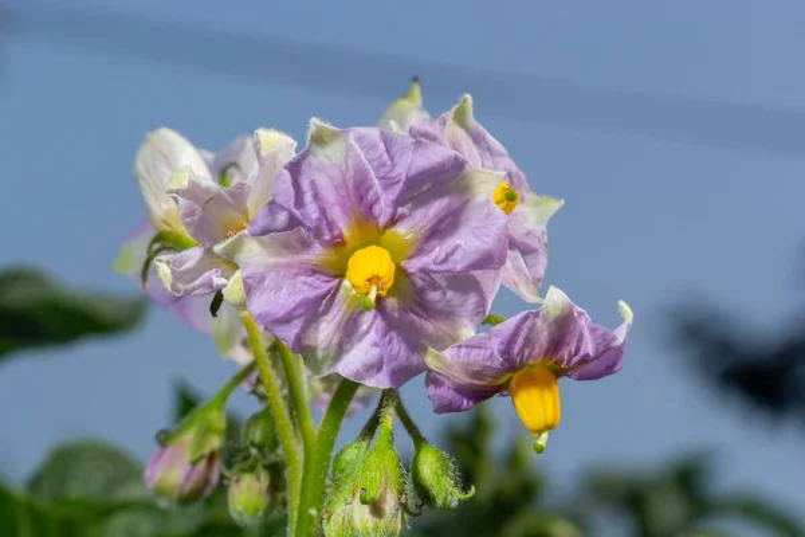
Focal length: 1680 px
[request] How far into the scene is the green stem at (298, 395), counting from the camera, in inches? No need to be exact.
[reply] 8
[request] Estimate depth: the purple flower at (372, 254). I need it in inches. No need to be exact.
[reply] 7
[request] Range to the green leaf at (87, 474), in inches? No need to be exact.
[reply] 11
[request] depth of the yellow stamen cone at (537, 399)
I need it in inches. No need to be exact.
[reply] 7
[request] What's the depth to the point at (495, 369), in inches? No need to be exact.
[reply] 7
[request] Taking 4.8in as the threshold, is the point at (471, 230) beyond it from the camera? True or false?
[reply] True.
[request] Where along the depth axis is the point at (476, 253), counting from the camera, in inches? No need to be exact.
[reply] 7
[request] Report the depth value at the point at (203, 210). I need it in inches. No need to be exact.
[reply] 8
